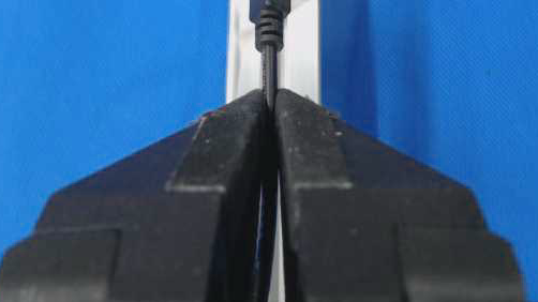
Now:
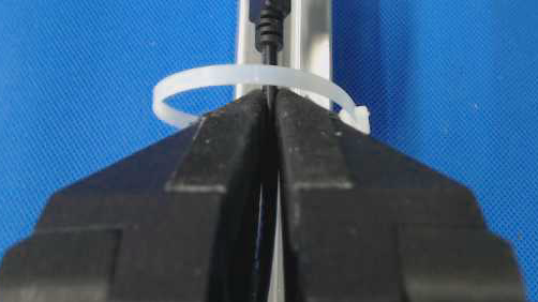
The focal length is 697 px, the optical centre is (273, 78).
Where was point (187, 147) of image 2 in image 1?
on the gripper
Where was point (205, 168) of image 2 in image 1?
on the gripper
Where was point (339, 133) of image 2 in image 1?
on the gripper
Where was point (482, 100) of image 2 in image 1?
out of view
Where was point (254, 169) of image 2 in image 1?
on the gripper
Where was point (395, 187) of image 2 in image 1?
on the gripper
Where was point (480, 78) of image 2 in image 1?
out of view
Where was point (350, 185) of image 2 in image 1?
on the gripper
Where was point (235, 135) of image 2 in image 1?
on the gripper
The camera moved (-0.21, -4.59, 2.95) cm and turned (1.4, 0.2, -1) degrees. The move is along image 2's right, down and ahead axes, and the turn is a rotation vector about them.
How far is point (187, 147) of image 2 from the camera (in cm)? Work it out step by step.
In image 1: it moves with the camera, so can't triangulate
Estimated depth ≈ 11.3 cm
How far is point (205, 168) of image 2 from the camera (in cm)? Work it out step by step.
In image 1: it moves with the camera, so can't triangulate
Estimated depth ≈ 10.4 cm
